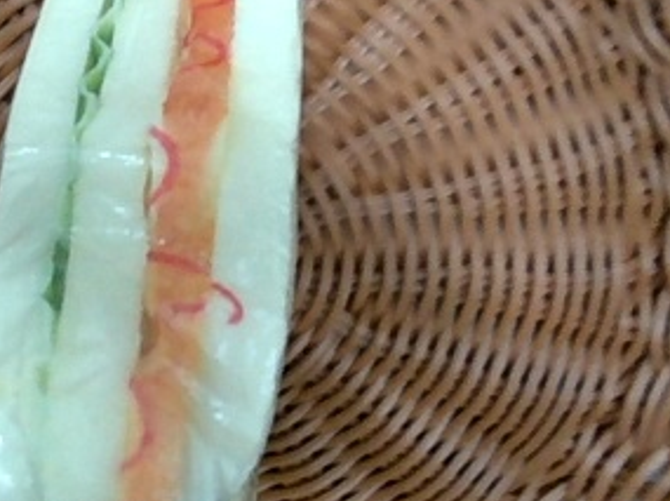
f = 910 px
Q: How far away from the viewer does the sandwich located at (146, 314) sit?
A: 13.8 centimetres.
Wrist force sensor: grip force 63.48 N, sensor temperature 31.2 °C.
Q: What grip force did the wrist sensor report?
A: The wrist sensor reported a grip force of 63.48 N.
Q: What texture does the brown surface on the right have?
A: It has a woven wicker texture with strands crossing each other.
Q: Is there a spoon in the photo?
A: No, there isn't one.
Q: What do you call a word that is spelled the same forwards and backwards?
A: A word that is spelled the same forwards and backwards is called a palindrome.
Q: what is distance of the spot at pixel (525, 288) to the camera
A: 22.3 centimetres.
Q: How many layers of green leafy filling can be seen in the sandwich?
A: There is one layer of green leafy filling.
